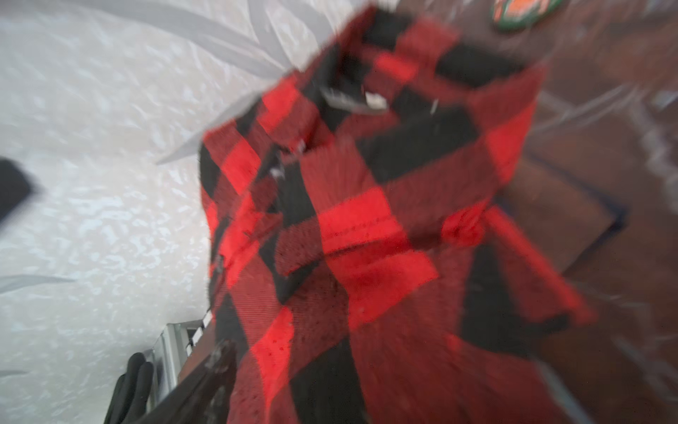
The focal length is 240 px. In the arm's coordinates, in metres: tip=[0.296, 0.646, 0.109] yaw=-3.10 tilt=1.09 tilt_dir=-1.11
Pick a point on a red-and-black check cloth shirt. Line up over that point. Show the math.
Red-and-black check cloth shirt: at (328, 252)
Where the gripper would land: (328, 350)
Error right in the image ~ 0.003 m
Error up in the image ~ 0.036 m
Image right, in the arm's axes = (cos(yaw), sin(yaw)) = (cos(-3.10), sin(-3.10)) = (-0.999, -0.042)
Image up, in the arm's axes = (-sin(yaw), cos(yaw)) = (0.042, -0.999)
Move = error right * image right + error up * image up = 0.003 * (-0.999, -0.042) + 0.036 * (0.042, -0.999) = (-0.001, -0.036) m
Goal = tip + move = (0.296, 0.646) + (-0.001, -0.036) = (0.295, 0.610) m
Distance to move = sqrt((-0.001)**2 + (-0.036)**2) = 0.036 m
Lined up before the move (within 0.02 m)? 0.036 >= 0.02, so no
